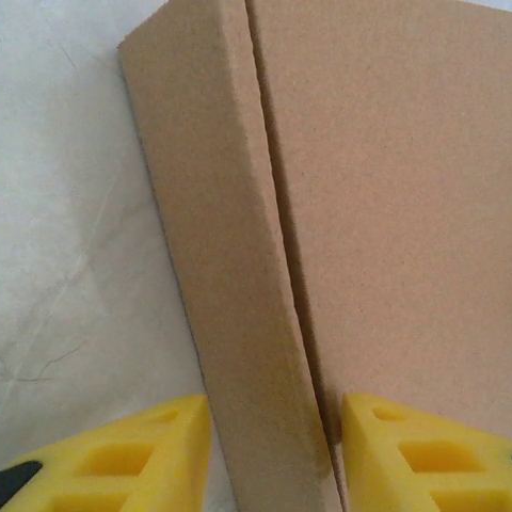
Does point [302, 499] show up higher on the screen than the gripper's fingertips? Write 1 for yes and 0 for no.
0.
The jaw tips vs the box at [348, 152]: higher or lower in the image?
Lower.
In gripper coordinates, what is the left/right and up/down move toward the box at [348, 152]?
Right: 1.6 cm / up: 5.3 cm.
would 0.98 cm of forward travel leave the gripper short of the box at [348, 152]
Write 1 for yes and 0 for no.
1
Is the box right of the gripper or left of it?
Right.
